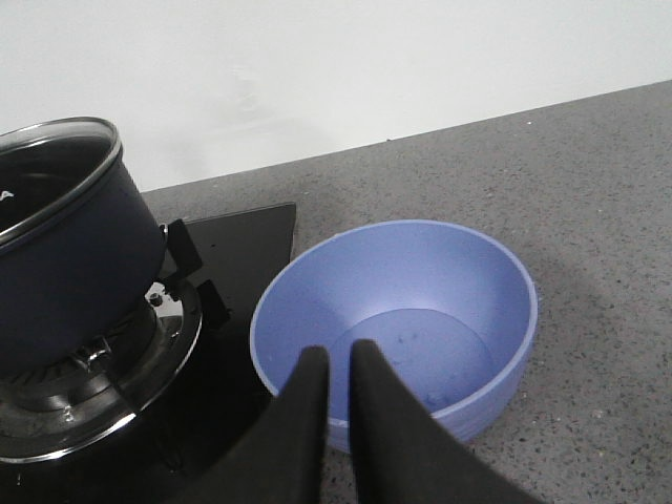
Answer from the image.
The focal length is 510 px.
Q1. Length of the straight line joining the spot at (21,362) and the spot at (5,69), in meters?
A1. Approx. 0.373 meters

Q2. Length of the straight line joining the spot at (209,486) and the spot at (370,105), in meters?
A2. Approx. 0.537 meters

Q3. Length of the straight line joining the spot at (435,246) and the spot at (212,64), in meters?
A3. Approx. 0.342 meters

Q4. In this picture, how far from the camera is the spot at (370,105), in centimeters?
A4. Approx. 56.8 centimeters

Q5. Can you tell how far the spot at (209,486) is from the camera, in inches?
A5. Approx. 2.6 inches

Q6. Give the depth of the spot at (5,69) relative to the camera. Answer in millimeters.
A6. Approx. 525 millimeters

